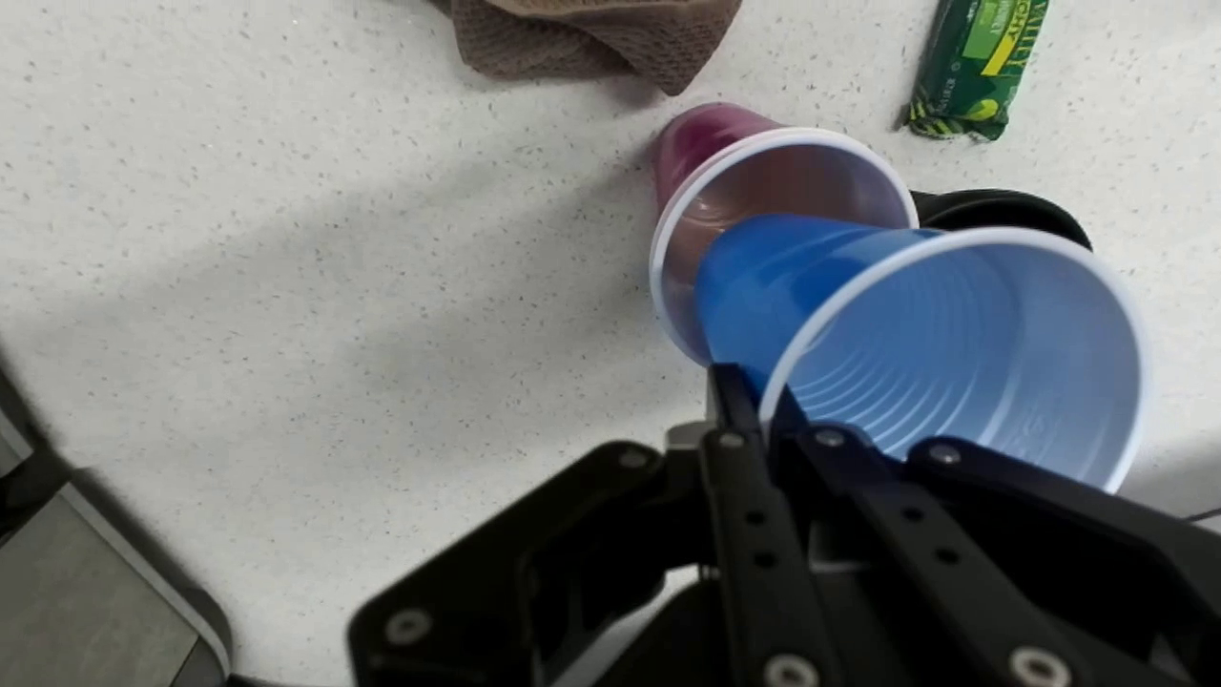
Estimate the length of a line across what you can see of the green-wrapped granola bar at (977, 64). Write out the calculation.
Physical size ~ 4.2 cm
Opposite edges: (928, 50), (1019, 77)
Apparent size = sqrt((1019 - 928)**2 + (77 - 50)**2) = 95 px
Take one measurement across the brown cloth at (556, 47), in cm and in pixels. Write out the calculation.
Physical size ~ 10.4 cm
Opposite edges: (459, 47), (715, 47)
Apparent size = 715 - 459 = 256 px
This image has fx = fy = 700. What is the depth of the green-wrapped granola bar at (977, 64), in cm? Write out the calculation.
Distance = focal length * physical size / apparent size = 700 * 4.2 / 95 = 30.9 cm
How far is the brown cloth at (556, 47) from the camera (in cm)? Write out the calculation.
Distance = focal length * physical size / apparent size = 700 * 10.4 / 256 = 28.4 cm
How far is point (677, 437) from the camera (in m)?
0.144
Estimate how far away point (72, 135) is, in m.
0.318
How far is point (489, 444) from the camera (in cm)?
42.8
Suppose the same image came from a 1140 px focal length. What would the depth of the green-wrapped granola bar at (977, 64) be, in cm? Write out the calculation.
Distance = focal length * physical size / apparent size = 1140 * 4.2 / 95 = 50.4 cm
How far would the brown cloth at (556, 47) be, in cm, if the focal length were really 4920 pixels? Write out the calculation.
Distance = focal length * physical size / apparent size = 4920 * 10.4 / 256 = 199.9 cm
